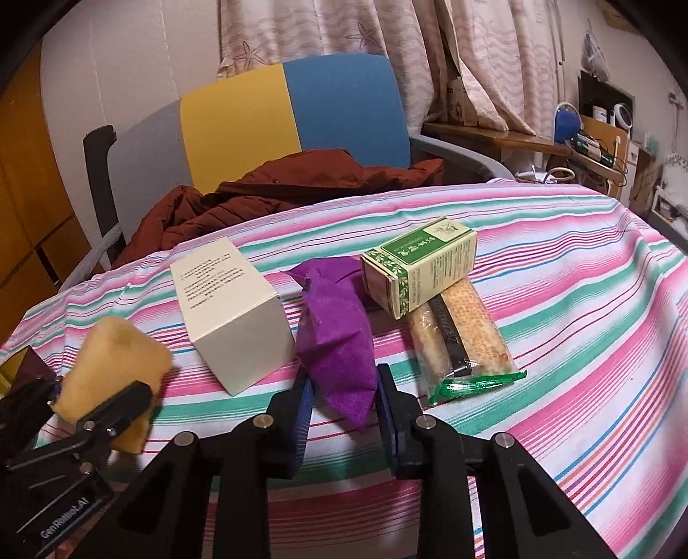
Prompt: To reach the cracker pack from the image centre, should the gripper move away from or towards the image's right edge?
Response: towards

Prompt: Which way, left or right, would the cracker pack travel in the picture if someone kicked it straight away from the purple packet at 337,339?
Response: right

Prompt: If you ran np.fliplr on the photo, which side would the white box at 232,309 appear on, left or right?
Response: right

